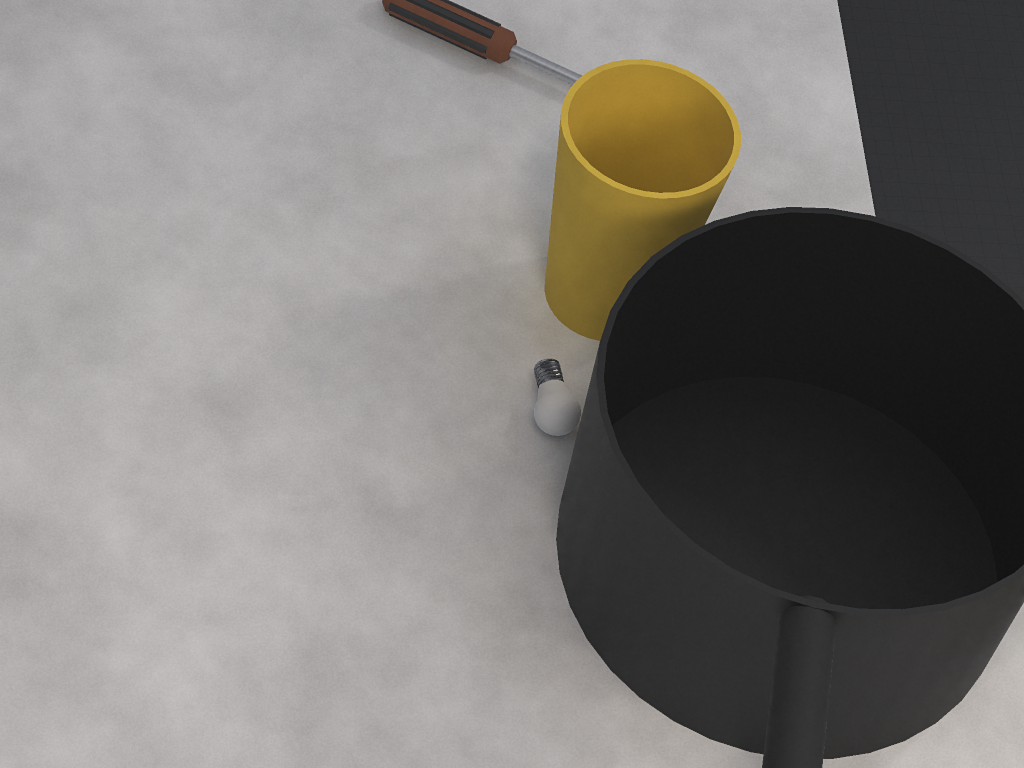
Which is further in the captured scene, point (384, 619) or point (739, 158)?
point (739, 158)

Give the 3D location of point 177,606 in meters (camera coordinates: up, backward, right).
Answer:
(-0.091, -1.250, -0.136)

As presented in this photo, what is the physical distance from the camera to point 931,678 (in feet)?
3.998

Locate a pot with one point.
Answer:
(803, 478)

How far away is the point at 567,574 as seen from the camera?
4.186 feet

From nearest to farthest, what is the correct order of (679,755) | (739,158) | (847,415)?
1. (679,755)
2. (847,415)
3. (739,158)

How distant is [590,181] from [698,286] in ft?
0.213

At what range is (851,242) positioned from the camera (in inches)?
50.73

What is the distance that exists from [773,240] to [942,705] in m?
0.205

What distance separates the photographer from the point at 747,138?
1.451m

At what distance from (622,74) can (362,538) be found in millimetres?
227

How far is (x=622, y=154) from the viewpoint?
1351mm

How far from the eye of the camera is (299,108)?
1420 millimetres

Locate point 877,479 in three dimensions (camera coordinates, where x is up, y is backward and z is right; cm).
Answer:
(-4.2, -133.8, 15.9)

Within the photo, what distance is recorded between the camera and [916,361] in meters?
1.326

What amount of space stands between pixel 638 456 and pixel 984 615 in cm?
19.5

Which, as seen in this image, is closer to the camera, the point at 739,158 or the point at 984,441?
the point at 984,441

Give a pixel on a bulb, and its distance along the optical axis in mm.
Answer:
[554,400], 1317 mm

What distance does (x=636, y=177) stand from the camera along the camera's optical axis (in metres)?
1.360
